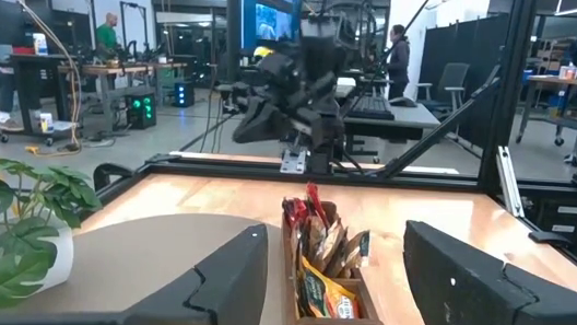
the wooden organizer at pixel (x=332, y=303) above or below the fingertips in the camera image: below
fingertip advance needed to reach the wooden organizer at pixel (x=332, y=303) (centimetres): 15
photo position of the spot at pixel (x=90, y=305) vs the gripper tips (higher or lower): lower
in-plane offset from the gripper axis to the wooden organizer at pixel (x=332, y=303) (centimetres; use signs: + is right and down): [2, 16]
